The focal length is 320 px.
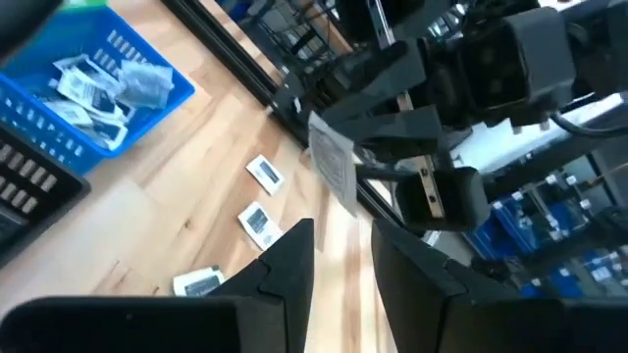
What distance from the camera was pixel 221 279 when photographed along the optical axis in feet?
1.00

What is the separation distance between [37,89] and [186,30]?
0.30 m

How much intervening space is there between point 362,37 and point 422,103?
0.07m

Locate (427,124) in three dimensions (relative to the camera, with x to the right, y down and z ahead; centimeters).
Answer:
(6.7, -3.4, 19.1)

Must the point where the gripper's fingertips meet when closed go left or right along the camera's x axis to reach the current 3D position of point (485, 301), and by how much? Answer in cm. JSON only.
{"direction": "right", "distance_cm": 2.0}

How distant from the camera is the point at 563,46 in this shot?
0.558 feet

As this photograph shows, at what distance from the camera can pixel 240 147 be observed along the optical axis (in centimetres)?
45.5

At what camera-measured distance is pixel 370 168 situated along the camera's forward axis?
63.9cm

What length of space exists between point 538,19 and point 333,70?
0.38 m

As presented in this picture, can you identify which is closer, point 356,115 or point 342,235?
point 356,115

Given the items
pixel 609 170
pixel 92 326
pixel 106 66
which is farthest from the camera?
pixel 609 170

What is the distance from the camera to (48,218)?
17.8 centimetres

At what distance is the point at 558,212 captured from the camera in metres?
4.21

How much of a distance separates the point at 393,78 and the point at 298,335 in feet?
0.52

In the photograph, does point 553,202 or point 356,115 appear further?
point 553,202

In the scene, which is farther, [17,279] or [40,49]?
[40,49]

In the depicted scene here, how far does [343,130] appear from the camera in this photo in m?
0.18

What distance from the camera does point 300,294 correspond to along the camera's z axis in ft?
0.24

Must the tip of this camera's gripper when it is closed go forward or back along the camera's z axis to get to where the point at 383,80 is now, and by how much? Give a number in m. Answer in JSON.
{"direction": "forward", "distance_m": 0.077}

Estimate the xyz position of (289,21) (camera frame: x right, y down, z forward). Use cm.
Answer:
(-24.2, -146.9, 293.1)

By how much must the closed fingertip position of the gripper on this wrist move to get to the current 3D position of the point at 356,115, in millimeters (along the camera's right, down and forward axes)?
(13, -56, 74)

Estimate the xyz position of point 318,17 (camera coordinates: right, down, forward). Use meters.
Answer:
(0.012, -0.864, 1.682)

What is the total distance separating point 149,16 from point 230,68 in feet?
0.45

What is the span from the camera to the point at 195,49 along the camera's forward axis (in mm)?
499

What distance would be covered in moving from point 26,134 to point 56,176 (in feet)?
0.20

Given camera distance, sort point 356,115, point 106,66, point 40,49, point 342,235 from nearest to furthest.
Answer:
1. point 356,115
2. point 40,49
3. point 106,66
4. point 342,235

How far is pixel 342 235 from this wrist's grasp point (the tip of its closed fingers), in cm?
44.3
